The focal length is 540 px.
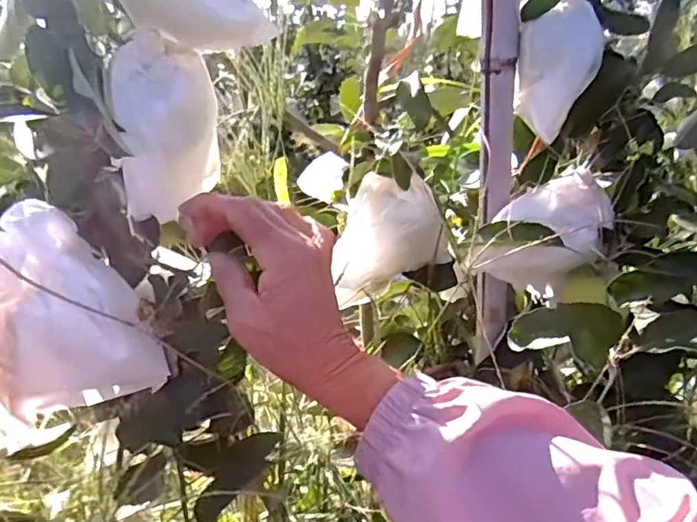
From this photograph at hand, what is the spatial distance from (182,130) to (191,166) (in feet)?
0.091

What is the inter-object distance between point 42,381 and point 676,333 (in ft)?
1.319

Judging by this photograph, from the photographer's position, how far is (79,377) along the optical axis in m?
0.352

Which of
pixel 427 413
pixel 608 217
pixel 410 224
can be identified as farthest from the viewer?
pixel 410 224

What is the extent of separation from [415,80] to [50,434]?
1.528 feet

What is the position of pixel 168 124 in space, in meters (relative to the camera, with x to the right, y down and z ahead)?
(-0.114, -0.088, 0.369)

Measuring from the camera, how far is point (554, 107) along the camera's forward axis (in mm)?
402

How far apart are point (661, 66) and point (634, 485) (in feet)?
1.106

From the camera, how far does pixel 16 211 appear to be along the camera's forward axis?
332 mm

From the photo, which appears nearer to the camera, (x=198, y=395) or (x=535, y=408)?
(x=535, y=408)

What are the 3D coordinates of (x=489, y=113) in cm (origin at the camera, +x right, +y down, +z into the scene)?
(11.9, -12.2, 44.0)

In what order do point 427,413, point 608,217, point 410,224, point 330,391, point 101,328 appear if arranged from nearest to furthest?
point 427,413 → point 330,391 → point 101,328 → point 608,217 → point 410,224

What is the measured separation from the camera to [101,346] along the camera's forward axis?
0.346 metres

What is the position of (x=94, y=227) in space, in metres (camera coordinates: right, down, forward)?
(-0.169, -0.022, 0.389)

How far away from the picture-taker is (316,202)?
699 millimetres

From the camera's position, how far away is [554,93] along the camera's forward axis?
15.68 inches

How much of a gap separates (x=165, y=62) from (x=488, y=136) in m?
0.248

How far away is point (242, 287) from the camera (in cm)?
33.1

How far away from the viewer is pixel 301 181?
70.5cm

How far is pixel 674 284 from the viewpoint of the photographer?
0.343m

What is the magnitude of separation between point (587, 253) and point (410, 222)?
191 mm

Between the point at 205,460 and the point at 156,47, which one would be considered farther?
the point at 205,460

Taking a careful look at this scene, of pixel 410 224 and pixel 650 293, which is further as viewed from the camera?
pixel 410 224
